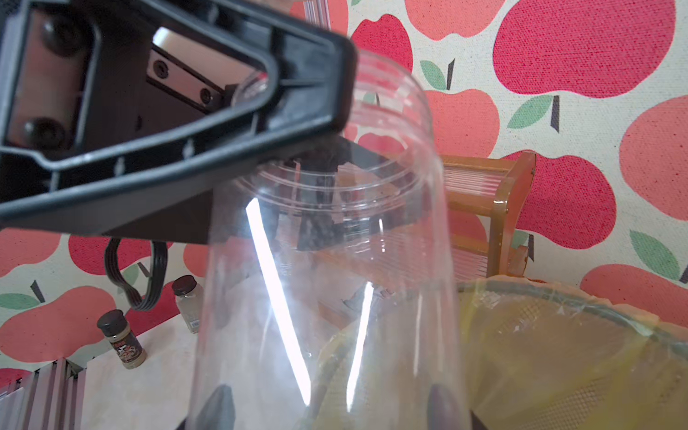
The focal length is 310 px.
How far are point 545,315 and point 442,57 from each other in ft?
1.47

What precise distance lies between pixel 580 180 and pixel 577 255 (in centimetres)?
10.8

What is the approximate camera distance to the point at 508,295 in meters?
0.23

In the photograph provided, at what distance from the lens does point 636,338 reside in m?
0.20

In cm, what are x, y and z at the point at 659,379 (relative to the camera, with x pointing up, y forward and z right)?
(-8.9, 18.8, 18.2)

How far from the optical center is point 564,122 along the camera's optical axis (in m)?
0.44

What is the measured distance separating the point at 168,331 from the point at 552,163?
2.461 feet

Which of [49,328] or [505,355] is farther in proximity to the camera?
[49,328]

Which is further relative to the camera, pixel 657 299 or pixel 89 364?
pixel 89 364

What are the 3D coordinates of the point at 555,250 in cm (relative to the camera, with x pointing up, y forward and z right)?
(-5.3, 50.8, 33.0)

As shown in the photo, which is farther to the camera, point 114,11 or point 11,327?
point 11,327

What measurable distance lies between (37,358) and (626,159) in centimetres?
103.6

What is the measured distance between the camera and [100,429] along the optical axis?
46.5cm

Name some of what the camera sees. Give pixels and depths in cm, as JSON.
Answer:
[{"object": "yellow bag", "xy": [602, 390], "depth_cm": 20.7}]

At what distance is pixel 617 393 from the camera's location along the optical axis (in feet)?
0.66

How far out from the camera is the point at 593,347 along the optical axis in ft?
0.68

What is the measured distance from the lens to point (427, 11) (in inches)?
21.04

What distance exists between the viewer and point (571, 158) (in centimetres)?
44.9
